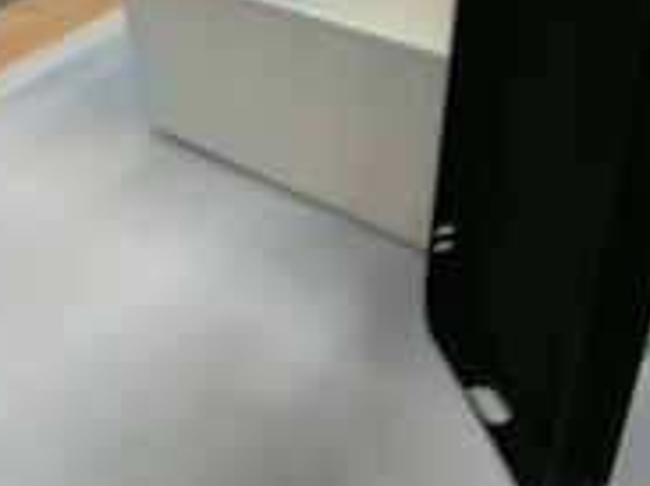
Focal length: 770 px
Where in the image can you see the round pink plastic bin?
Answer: not visible
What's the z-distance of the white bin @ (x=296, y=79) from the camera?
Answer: 31.0 cm
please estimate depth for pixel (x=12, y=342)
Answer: 28.9 cm
